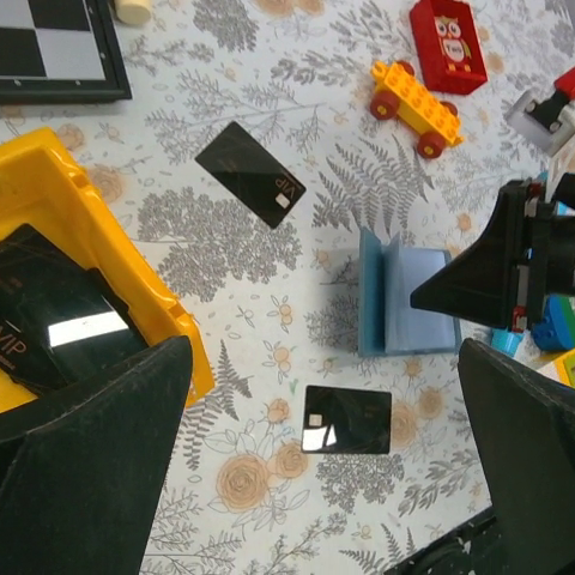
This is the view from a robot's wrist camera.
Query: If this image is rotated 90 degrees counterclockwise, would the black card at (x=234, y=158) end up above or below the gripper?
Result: below
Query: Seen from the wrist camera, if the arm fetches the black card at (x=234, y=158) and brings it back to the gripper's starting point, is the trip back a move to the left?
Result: no
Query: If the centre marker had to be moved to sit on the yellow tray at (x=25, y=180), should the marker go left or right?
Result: left
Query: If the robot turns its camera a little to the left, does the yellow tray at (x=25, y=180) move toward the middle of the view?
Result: yes
